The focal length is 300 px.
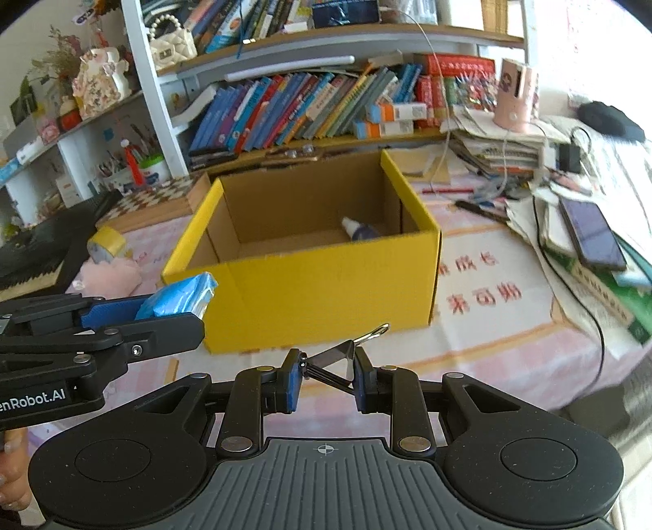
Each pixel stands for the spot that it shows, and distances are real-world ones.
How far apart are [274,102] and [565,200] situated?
0.68 m

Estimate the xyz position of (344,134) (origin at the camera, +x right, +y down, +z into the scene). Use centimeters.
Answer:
(4.3, -38.6, 73.4)

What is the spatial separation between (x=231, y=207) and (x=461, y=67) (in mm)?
718

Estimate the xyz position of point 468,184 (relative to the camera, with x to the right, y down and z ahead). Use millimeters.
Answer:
(275, -191, 529)

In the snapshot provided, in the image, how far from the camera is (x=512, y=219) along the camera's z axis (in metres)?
0.40

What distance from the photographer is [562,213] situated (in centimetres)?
34.7

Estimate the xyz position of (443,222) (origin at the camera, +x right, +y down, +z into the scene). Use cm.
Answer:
(18.0, -9.2, 44.2)

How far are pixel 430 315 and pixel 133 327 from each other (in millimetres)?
262

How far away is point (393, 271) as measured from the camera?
250mm

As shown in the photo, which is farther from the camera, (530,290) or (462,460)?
(530,290)

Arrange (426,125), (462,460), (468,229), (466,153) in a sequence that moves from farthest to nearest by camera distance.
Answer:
(426,125)
(466,153)
(468,229)
(462,460)

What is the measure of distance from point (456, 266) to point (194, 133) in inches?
29.48

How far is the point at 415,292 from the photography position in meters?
0.27

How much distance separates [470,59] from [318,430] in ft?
3.02

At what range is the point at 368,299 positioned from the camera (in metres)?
0.27

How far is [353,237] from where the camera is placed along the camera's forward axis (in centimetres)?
39.7

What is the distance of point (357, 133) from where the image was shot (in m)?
0.69

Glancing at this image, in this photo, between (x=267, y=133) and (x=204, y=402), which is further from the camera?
(x=267, y=133)

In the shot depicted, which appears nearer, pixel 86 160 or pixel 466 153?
pixel 466 153

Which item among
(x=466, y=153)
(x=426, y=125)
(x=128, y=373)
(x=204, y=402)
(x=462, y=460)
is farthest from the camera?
(x=426, y=125)

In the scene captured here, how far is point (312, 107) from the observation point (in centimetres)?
68.2

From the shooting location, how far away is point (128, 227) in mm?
600

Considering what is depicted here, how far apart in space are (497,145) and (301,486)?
66.1cm
